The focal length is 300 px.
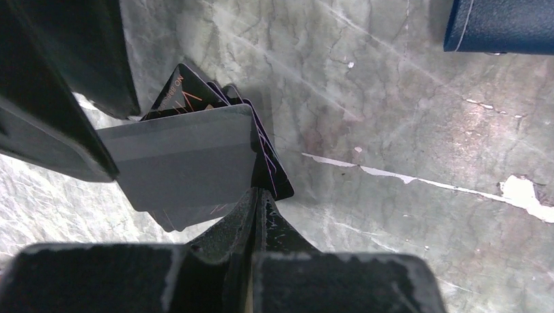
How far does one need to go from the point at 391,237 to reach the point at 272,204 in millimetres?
66

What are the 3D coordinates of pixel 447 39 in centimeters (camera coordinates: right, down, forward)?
(5.7, -3.9, 10.0)

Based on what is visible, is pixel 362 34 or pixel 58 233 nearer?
pixel 362 34

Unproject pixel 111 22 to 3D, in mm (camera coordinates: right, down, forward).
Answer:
(-61, -50, 108)

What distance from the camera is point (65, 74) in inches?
4.70

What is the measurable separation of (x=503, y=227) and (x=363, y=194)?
6.0 cm

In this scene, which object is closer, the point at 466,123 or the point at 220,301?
the point at 220,301

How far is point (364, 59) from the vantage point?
0.118 meters

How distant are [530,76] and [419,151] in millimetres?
44

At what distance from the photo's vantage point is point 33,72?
2.81 inches

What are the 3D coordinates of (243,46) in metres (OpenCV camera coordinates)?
(-0.015, -0.048, 0.128)

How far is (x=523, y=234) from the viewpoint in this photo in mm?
126

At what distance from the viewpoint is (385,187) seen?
0.135m

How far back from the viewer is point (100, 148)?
0.337 ft

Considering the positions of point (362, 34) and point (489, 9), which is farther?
point (362, 34)

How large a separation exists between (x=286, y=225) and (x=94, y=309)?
2.78 inches

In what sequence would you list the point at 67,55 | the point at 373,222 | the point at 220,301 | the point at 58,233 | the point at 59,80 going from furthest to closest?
the point at 58,233
the point at 373,222
the point at 67,55
the point at 59,80
the point at 220,301

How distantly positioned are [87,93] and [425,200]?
15.8 centimetres

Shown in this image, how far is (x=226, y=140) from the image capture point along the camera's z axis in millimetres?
141

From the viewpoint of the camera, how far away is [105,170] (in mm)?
107

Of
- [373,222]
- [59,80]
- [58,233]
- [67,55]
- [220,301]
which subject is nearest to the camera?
[220,301]

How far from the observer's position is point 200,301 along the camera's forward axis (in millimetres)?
43

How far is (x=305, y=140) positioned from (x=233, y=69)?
0.045 meters
